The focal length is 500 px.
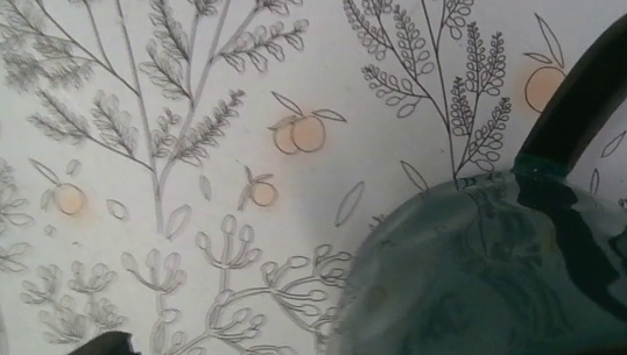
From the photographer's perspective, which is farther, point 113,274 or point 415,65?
point 113,274

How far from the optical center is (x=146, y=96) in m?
0.133

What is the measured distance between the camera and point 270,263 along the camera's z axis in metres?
0.140

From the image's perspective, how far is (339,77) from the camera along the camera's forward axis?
126mm

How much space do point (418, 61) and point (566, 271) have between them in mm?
69

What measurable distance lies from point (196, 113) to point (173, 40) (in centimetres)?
1.9

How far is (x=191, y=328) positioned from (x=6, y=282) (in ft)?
0.187

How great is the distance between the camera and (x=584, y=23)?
0.116 metres

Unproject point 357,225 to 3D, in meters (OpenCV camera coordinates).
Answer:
(0.012, 0.013, 0.134)

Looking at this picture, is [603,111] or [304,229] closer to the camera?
[603,111]

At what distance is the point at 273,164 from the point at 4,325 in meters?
0.099

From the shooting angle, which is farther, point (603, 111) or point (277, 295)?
point (277, 295)

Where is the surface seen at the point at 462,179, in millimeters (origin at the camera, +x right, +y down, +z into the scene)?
(39, 1, 128)

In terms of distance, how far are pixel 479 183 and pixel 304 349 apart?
69 millimetres

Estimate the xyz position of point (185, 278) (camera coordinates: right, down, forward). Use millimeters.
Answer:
(-36, 29, 144)

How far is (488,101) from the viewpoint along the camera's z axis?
0.123 m

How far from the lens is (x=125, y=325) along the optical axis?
0.493 ft

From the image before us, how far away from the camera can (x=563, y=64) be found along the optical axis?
11.8 centimetres

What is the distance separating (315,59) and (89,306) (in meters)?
0.098

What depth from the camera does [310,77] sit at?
12.7 cm

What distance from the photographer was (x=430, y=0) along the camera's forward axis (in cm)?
11.9
